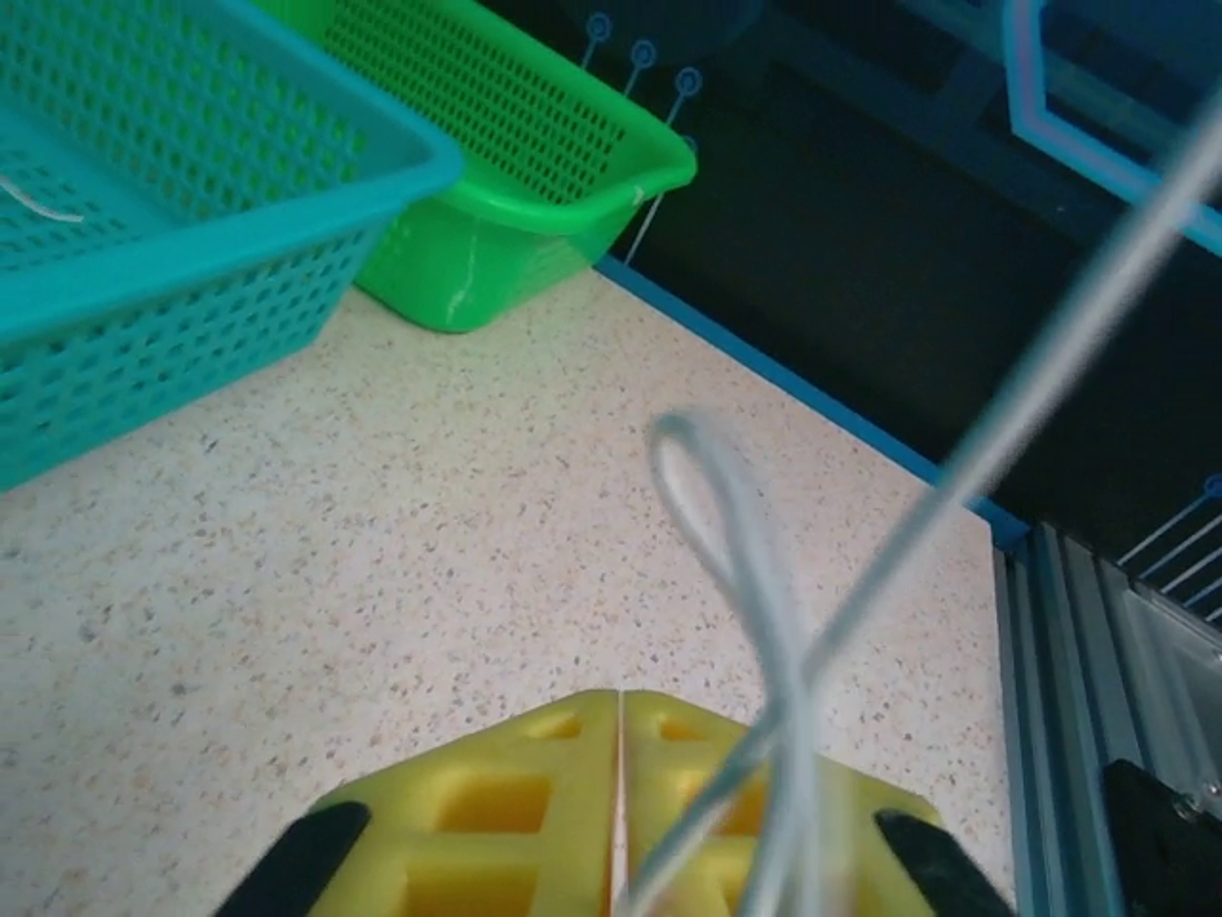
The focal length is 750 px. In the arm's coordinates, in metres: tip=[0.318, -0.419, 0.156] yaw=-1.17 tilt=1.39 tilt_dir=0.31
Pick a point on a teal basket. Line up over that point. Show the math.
Teal basket: pixel (231, 167)
Going straight down, the gripper lands: below the picture
Offset right in the picture ≈ -0.150 m
Offset up in the picture ≈ 0.283 m
Picture right, in the arm's axes = (cos(yaw), sin(yaw)) = (cos(-1.17), sin(-1.17)) = (0.390, -0.921)
Picture up, in the arm's axes = (-sin(yaw), cos(yaw)) = (0.921, 0.390)
Move = offset right × picture right + offset up × picture up = -0.150 × (0.390, -0.921) + 0.283 × (0.921, 0.390) = (0.202, 0.249) m
Target = tip + move = (0.318, -0.419) + (0.202, 0.249) = (0.520, -0.170) m
Distance to move = √(0.202² + 0.249²) = 0.321 m
Lined up before moving (within 0.02 m)? 0.321 ≥ 0.02, so no
